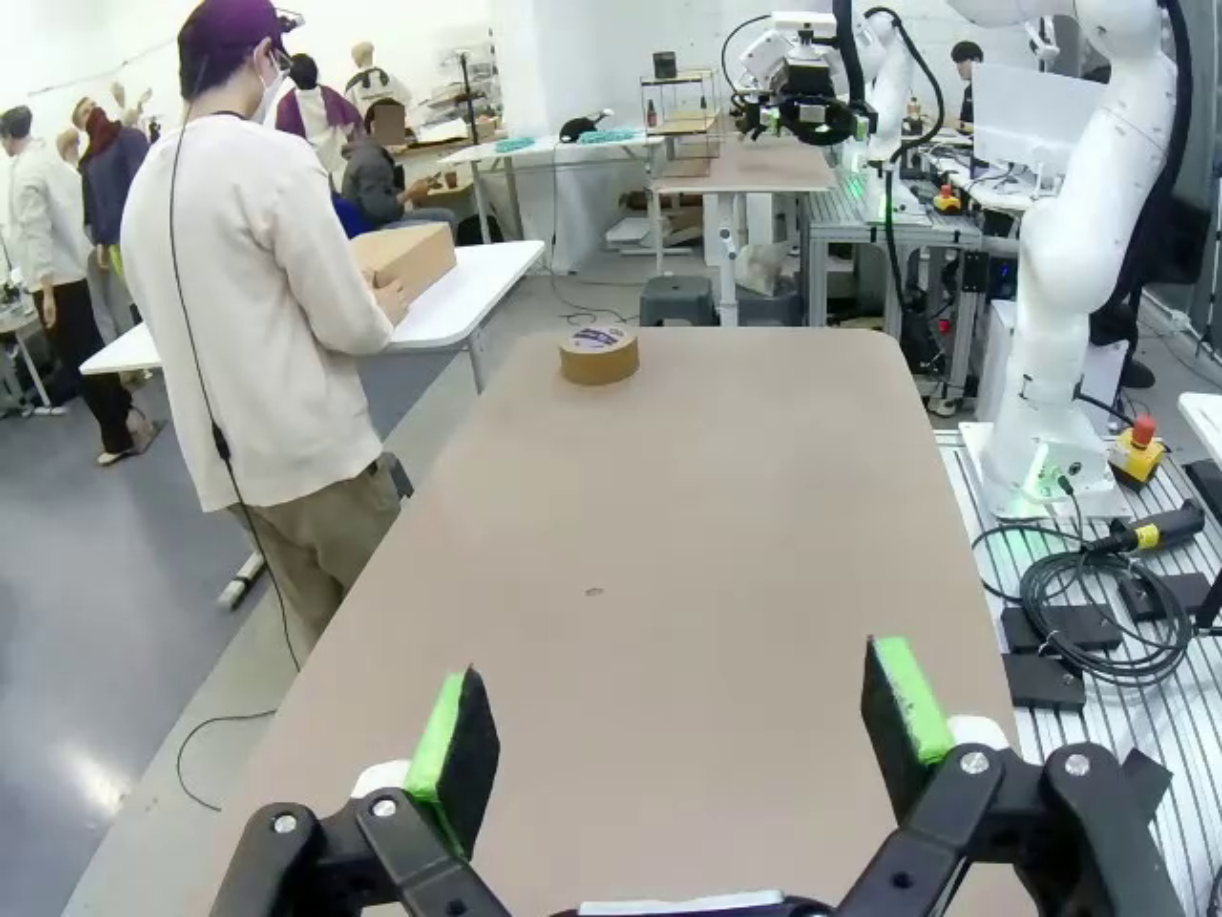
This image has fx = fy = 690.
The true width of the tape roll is 10.6 cm.
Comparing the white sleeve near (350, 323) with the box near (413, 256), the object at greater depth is the box.
